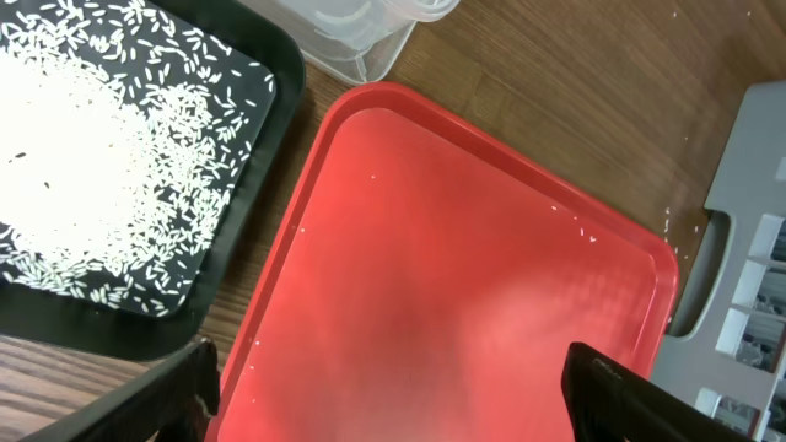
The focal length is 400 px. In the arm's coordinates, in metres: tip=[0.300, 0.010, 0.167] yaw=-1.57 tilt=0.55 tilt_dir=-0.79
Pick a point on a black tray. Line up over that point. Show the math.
Black tray: at (47, 318)
Where the gripper would land: (284, 253)
Error right in the image ≈ -0.117 m
Error up in the image ≈ -0.025 m
Image right, in the arm's axes = (cos(yaw), sin(yaw)) = (cos(-1.57), sin(-1.57)) = (0.001, -1.000)
Image up, in the arm's axes = (-sin(yaw), cos(yaw)) = (1.000, 0.001)
Move = error right · image right + error up · image up = -0.117 · (0.001, -1.000) + (-0.025) · (1.000, 0.001) = (-0.025, 0.117) m
New position = tip + move = (0.300, 0.010) + (-0.025, 0.117) = (0.275, 0.127) m
Length of the move = √((-0.025)² + 0.117²) = 0.120 m
Lined up before moving (within 0.02 m)? 0.120 ≥ 0.02, so no
